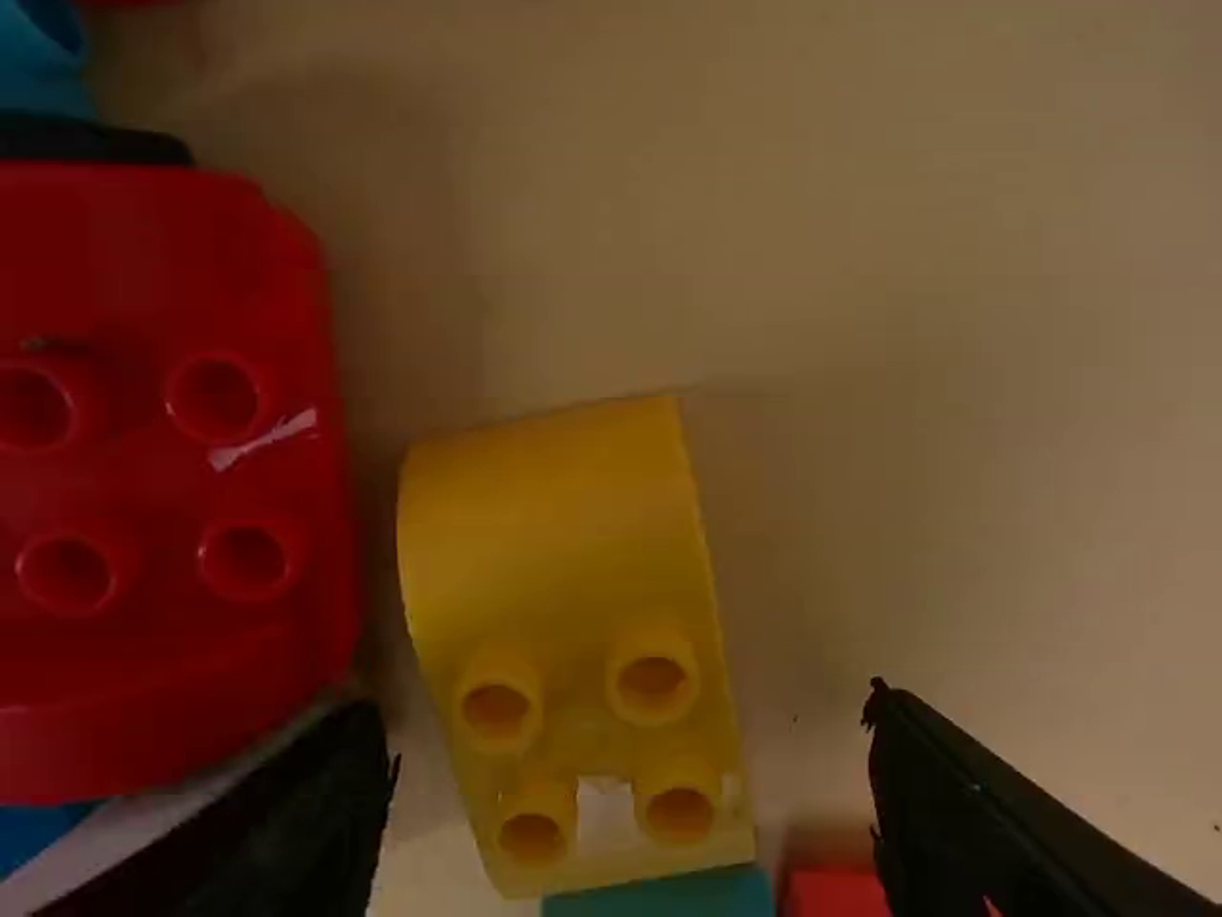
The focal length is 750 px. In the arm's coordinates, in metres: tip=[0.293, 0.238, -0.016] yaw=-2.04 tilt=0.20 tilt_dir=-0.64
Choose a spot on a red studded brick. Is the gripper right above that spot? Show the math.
Red studded brick: at (155, 440)
Where the gripper would land: (631, 736)
Error right in the image ≈ -0.043 m
Error up in the image ≈ 0.043 m
Image right, in the arm's axes = (cos(yaw), sin(yaw)) = (cos(-2.04), sin(-2.04)) = (-0.452, -0.892)
Image up, in the arm's axes = (-sin(yaw), cos(yaw)) = (0.892, -0.452)
Move = error right * image right + error up * image up = -0.043 * (-0.452, -0.892) + 0.043 * (0.892, -0.452) = (0.058, 0.019) m
New position = tip + move = (0.293, 0.238) + (0.058, 0.019) = (0.351, 0.257) m
Distance to move = sqrt(0.058^2 + 0.019^2) = 0.061 m
Lined up (within 0.02 m)? 0.061 >= 0.02, so no
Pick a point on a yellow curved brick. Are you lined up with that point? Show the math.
Yellow curved brick: at (575, 575)
Where the gripper would land: (631, 736)
Error right in the image ≈ -0.006 m
Error up in the image ≈ 0.026 m
Image right, in the arm's axes = (cos(yaw), sin(yaw)) = (cos(-2.04), sin(-2.04)) = (-0.452, -0.892)
Image up, in the arm's axes = (-sin(yaw), cos(yaw)) = (0.892, -0.452)
Move = error right * image right + error up * image up = -0.006 * (-0.452, -0.892) + 0.026 * (0.892, -0.452) = (0.026, -0.006) m
New position = tip + move = (0.293, 0.238) + (0.026, -0.006) = (0.319, 0.232) m
Distance to move = sqrt(0.026^2 + (-0.006)^2) = 0.027 m
Lined up (within 0.02 m)? 0.027 >= 0.02, so no
